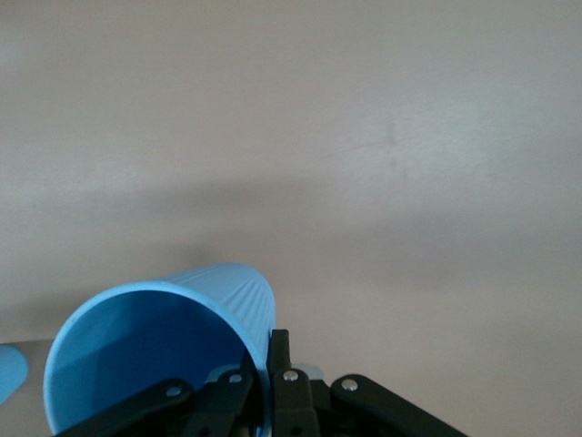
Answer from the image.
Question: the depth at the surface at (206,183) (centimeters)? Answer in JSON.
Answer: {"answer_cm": 36.3}

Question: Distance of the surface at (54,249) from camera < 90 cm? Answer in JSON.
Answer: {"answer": true}

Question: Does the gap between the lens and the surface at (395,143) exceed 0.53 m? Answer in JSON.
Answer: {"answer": false}

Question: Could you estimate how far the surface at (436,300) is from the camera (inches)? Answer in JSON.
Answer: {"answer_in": 14.3}

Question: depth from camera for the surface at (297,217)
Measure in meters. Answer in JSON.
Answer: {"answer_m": 0.362}

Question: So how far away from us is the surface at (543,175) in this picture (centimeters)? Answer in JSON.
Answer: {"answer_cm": 34.0}

